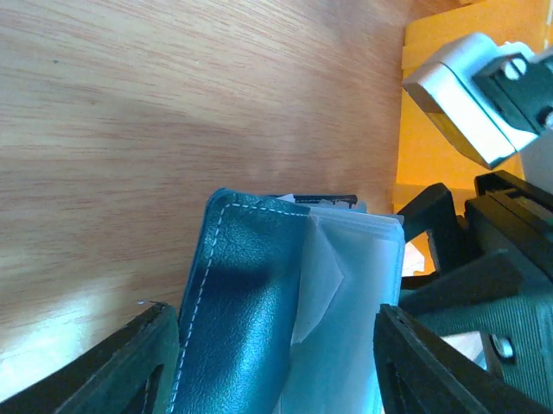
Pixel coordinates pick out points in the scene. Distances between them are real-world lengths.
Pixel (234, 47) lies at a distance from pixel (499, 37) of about 0.15 m.
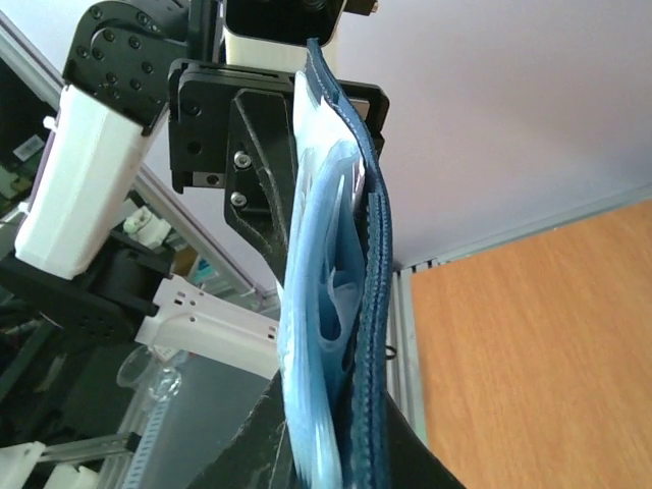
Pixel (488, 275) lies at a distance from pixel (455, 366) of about 0.16 m.
